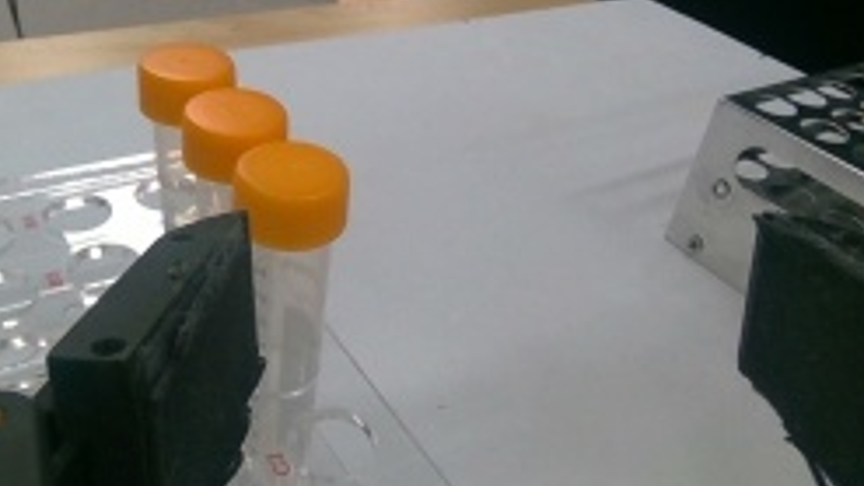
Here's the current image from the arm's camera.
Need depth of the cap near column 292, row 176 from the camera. It's roughly 13.5 centimetres from the lens.
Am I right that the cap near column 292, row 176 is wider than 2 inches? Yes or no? No.
